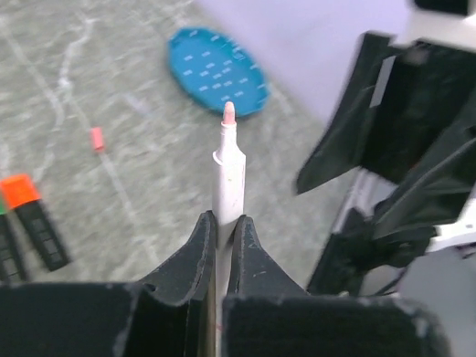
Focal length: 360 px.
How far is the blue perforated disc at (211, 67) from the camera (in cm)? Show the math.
Physical span: about 19.1 cm
Opposite edges: (177, 33), (255, 111)
Span in the image = sqrt((255 - 177)^2 + (111 - 33)^2) = 110 px
Distance = focal length * physical span / span in the image = 360 * 19.1 / 110 = 62.5 cm
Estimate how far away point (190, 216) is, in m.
0.47
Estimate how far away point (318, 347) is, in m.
0.03
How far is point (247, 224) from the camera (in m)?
0.13
